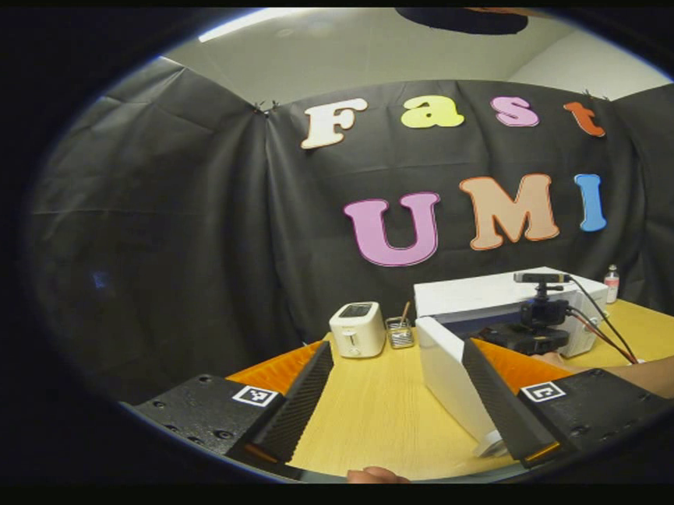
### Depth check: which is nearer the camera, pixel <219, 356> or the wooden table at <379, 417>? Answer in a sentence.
Looking at pixel <219, 356> and the wooden table at <379, 417>, the camera sits closer to the wooden table at <379, 417>.

